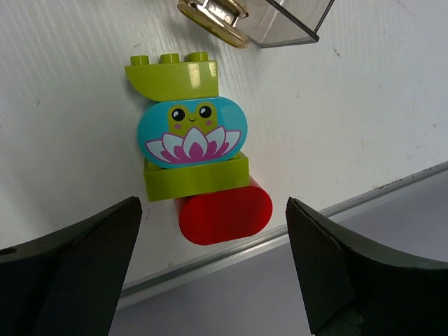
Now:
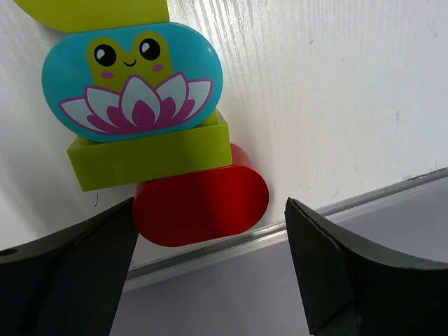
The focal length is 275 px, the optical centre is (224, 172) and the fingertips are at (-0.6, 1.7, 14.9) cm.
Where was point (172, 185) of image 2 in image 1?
[210, 199]
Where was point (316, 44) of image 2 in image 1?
[302, 97]
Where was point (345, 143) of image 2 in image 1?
[327, 163]
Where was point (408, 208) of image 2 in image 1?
[380, 212]
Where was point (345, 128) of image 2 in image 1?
[326, 152]
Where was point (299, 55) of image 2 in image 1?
[291, 105]
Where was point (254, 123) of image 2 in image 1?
[261, 153]
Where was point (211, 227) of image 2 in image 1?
[233, 230]
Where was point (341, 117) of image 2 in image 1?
[322, 144]
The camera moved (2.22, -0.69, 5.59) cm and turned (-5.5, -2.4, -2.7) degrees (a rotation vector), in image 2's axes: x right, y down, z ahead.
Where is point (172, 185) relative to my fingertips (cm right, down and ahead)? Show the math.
In image 1: (210, 199)
Lens distortion: small
With the camera's turn undone = (210, 199) rotated by (5.5, 2.4, 2.7) degrees = (221, 172)
Disparity in x = 221 − 172 = 49 px
Pixels from centre = 221 − 224 = -3 px
Depth = (focal length × move right − pixels from centre × move ahead) ÷ disparity = (275 × 2.22 − (-3) × 5.59) ÷ 49 = (610.5 − (-16.77)) ÷ 49 = 627.27 ÷ 49 = 12.8 cm
Right of the camera = (x − centre x) × depth ÷ focal length = (172 − 224) × 12.8 ÷ 275 = -2.4 cm
Down from the camera = (y − centre y) × depth ÷ focal length = (185 − 172) × 12.8 ÷ 275 = 0.6 cm
Offset = (right, down, depth) − fingertips = (-2.4, 0.6, 12.8) − (-0.6, 1.7, 14.9) = (-1.8, -1.1, -2.1) cm
Between the fingers? no
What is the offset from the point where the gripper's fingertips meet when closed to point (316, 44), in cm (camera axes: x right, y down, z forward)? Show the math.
In image 1: (302, 97)
Lens distortion: small
With the camera's turn undone = (302, 97) rotated by (5.5, 2.4, 2.7) degrees = (322, 71)
Disparity in y = 71 − 44 = 27 px
Pixels from centre = 71 − 172 = -101 px
Depth = (focal length × move down − pixels from centre × move ahead) ÷ disparity = (275 × (-0.69) − (-101) × 5.59) ÷ 27 = (-189.75 − (-564.59)) ÷ 27 = 374.84 ÷ 27 = 13.9 cm
Right of the camera = (x − centre x) × depth ÷ focal length = (316 − 224) × 13.9 ÷ 275 = 4.7 cm
Down from the camera = (y − centre y) × depth ÷ focal length = (44 − 172) × 13.9 ÷ 275 = -6.5 cm
Offset = (right, down, depth) − fingertips = (4.7, -6.5, 13.9) − (-0.6, 1.7, 14.9) = (5.3, -8.2, -1.0) cm
Between the fingers? no
